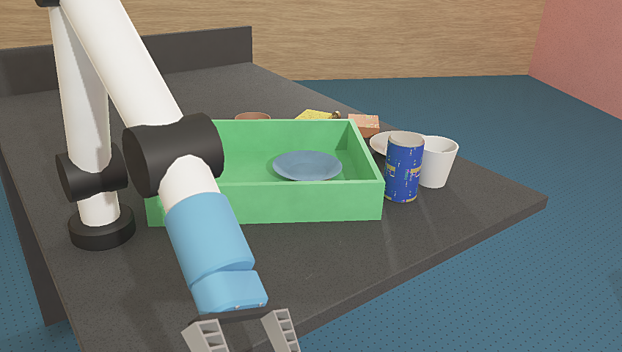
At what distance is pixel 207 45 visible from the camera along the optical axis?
1.65 meters

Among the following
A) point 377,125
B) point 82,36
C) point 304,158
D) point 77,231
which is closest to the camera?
point 82,36

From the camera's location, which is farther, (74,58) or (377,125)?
(377,125)

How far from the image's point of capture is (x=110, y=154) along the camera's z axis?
0.71 metres

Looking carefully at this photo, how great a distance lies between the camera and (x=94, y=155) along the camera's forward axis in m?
0.68

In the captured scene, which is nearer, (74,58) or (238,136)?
(74,58)

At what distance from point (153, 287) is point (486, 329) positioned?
1.45m

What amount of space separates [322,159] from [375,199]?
0.723 ft

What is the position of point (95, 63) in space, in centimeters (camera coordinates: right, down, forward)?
(-22.4, -11.7, 50.4)

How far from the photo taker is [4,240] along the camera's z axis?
2.15 meters

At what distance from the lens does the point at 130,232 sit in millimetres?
774

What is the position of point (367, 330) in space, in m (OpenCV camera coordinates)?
(0.203, 0.558, 1.746)

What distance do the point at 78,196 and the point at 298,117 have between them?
0.60 meters

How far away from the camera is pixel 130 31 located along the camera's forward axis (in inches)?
20.20

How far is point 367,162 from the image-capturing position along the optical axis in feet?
2.95

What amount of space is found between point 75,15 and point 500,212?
2.459 feet

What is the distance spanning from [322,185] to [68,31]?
1.423 ft

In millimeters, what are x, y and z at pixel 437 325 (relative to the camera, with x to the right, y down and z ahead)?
(466, 550, 1780)

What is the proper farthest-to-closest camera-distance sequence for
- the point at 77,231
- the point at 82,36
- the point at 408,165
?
the point at 408,165, the point at 77,231, the point at 82,36

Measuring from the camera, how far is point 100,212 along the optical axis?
739 mm

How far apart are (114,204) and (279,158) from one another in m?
0.36

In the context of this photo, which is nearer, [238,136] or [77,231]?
[77,231]

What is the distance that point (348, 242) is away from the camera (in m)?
0.79
